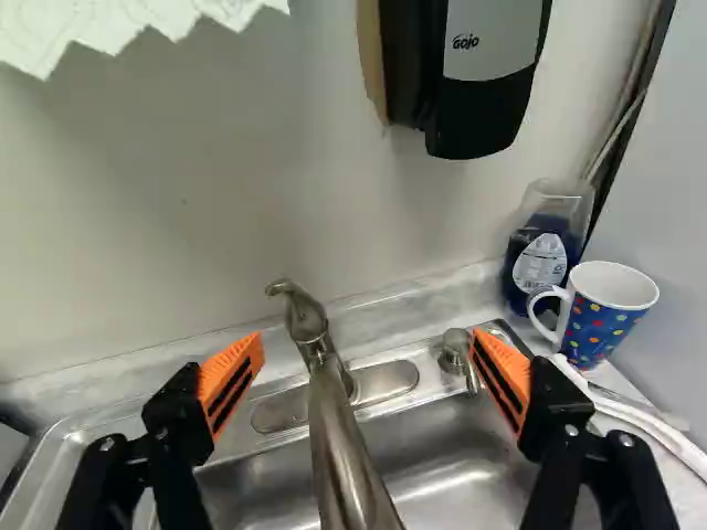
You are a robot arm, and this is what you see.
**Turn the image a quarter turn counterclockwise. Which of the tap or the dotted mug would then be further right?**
the tap

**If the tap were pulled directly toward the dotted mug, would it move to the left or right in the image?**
right

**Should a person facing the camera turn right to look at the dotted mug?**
no

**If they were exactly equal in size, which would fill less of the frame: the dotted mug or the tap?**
the dotted mug

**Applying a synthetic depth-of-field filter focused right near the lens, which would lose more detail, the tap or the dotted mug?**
the dotted mug

